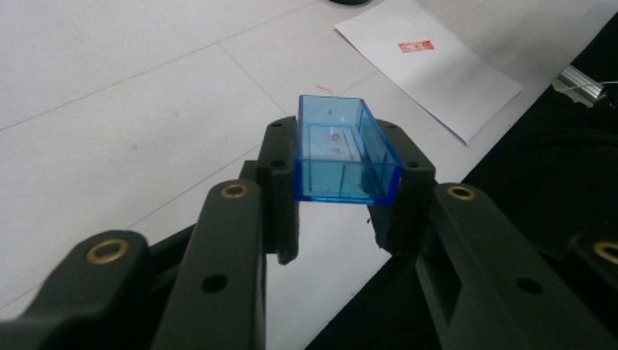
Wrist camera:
more remote of the point at (442, 60) and the point at (161, 28): the point at (442, 60)
more remote of the point at (149, 88) and the point at (111, 273): the point at (149, 88)
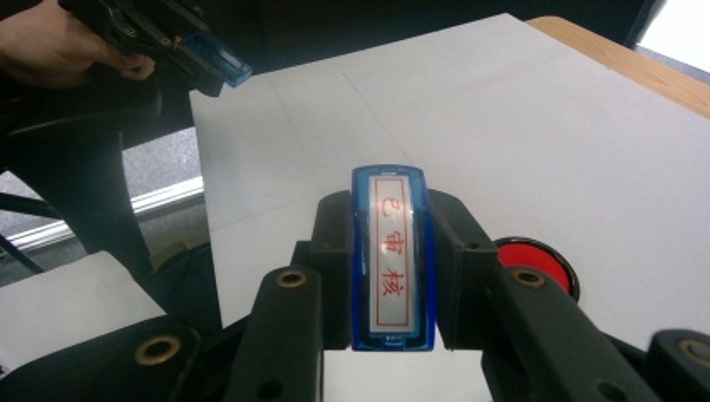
more remote of the point at (630, 113) and the point at (236, 66): the point at (630, 113)
more remote of the point at (198, 295) and the point at (62, 34): the point at (198, 295)
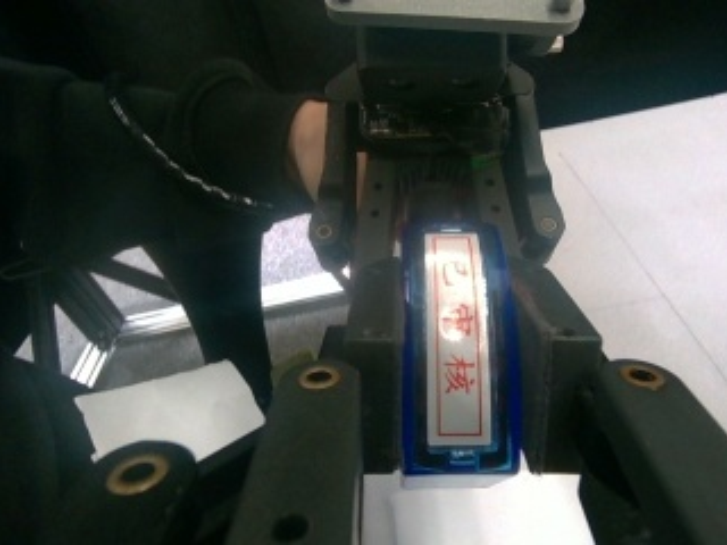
more remote of the point at (10, 468) and the point at (103, 171): the point at (103, 171)
more remote of the point at (92, 194) and the point at (478, 162): the point at (92, 194)
